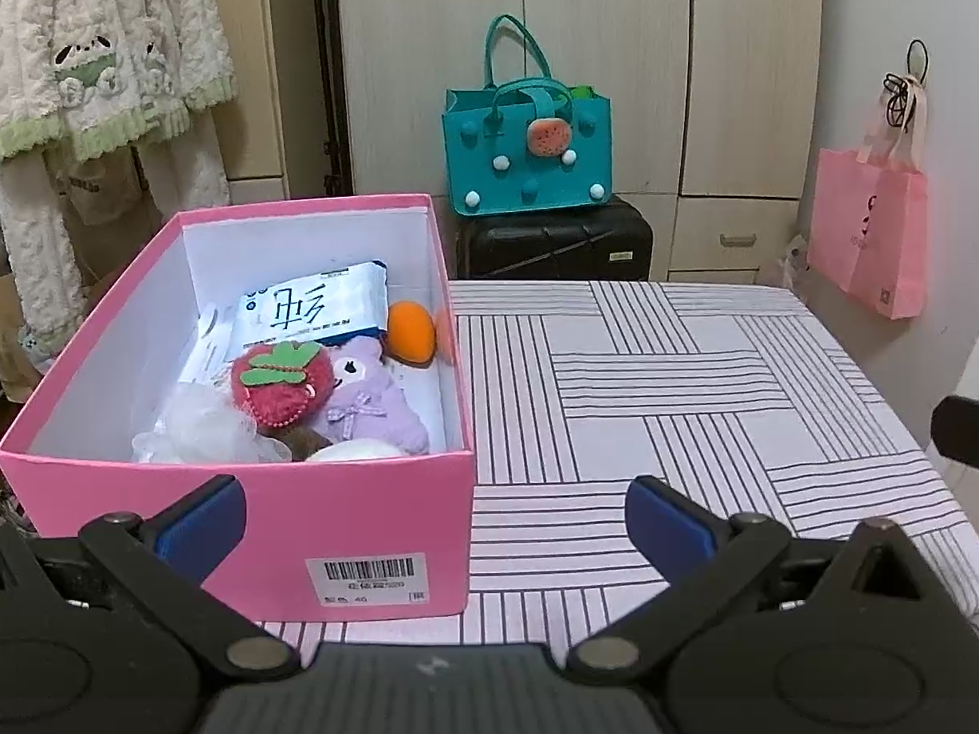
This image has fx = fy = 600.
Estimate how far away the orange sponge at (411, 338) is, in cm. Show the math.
True span ~ 4.5 cm
Opposite edges: (409, 363), (414, 302)
Apparent span = sqrt((414 - 409)**2 + (363 - 302)**2) = 61 px
Depth = focal length * true span / apparent span = 600 * 4.5 / 61 = 44.3 cm
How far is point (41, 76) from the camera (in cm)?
65.6
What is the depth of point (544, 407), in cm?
40.0
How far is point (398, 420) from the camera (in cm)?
34.3
